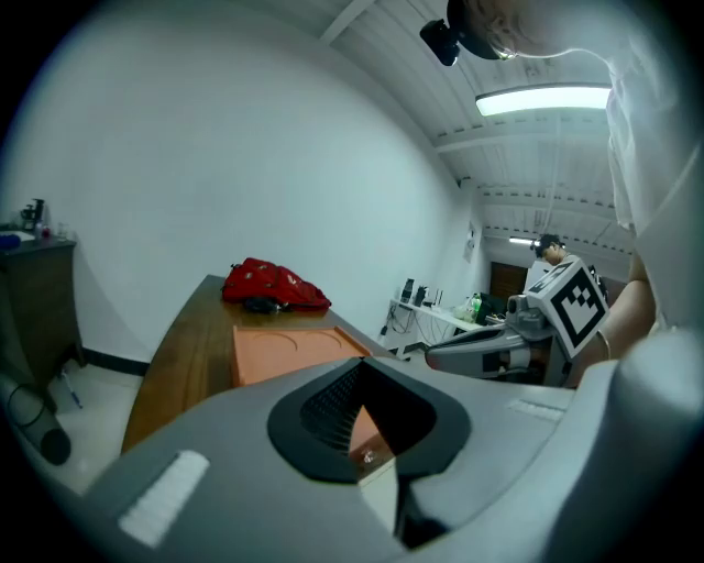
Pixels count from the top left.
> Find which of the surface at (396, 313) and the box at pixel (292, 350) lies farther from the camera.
the surface at (396, 313)
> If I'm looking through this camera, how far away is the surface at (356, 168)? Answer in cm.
108.0cm
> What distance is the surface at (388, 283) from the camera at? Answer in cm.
156.5cm
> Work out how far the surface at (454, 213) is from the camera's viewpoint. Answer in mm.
2203mm
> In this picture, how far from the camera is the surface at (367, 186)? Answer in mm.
1175mm
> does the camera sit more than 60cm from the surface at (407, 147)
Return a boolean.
true
